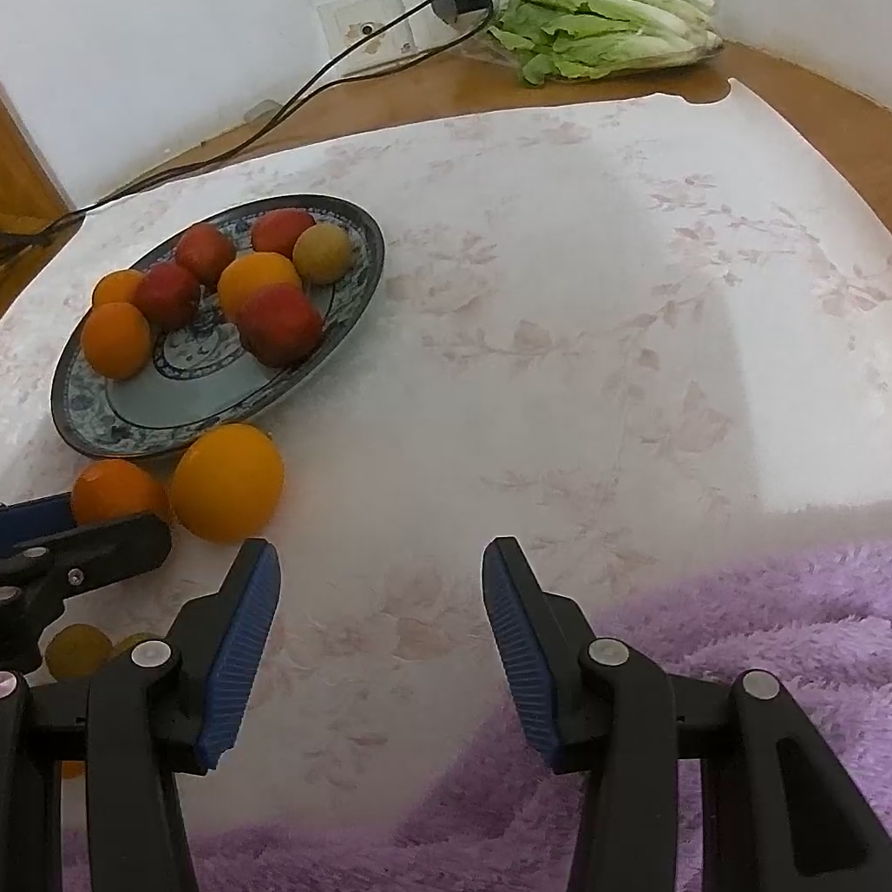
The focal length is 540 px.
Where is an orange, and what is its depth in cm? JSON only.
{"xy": [226, 482], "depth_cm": 15.5}
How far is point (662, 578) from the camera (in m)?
0.125
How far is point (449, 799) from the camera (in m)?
0.093
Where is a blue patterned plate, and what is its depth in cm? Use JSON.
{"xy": [201, 381], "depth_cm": 22.2}
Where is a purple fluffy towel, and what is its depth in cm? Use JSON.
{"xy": [486, 835], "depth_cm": 8.0}
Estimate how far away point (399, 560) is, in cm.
15.3
